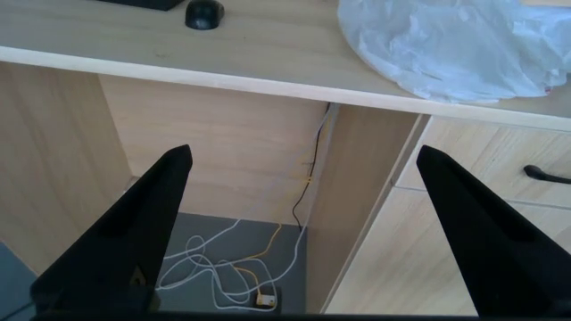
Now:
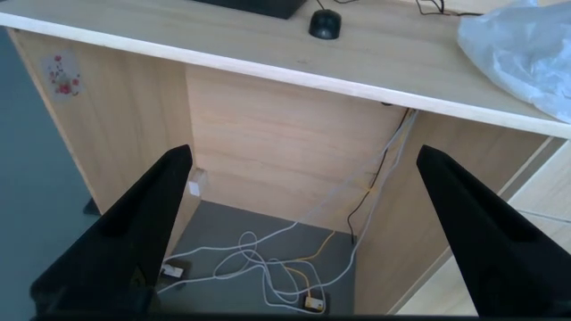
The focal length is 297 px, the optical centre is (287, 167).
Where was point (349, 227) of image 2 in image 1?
[295, 219]
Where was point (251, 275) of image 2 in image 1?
[199, 280]
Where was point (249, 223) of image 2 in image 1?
[195, 227]
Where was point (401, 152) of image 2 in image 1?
[331, 139]
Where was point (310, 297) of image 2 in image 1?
[260, 294]
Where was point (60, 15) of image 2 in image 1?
out of view
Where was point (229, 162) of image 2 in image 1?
hidden
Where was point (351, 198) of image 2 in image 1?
[294, 190]
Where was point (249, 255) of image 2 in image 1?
[197, 260]
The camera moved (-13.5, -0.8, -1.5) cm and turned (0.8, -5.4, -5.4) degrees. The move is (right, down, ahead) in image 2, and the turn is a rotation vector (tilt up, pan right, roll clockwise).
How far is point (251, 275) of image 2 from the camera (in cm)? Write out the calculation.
Same point in image 1: (199, 280)
Lens distortion: small
Corrected for the turn = (199, 280) rotated by (-0.8, 5.4, 5.4) degrees = (218, 275)
Parallax in x = 218 - 251 = -33 px
Pixels from centre = 218 - 287 = -69 px
Depth = (focal length * move right - pixels from centre * move ahead) / parallax = (297 * (-13.5) - (-69) * (-1.5)) / (-33) = (-4009.5 - 103.5) / (-33) = -4113 / (-33) = 124.6 cm
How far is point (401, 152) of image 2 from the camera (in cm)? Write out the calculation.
Same point in image 1: (331, 139)
Lens distortion: small
Corrected for the turn = (331, 139) rotated by (-0.8, 5.4, 5.4) degrees = (362, 148)
Parallax in x = 362 - 401 = -39 px
Pixels from centre = 362 - 287 = 75 px
Depth = (focal length * move right - pixels from centre * move ahead) / parallax = (297 * (-13.5) - 75 * (-1.5)) / (-39) = (-4009.5 - (-112.5)) / (-39) = -3897 / (-39) = 99.9 cm
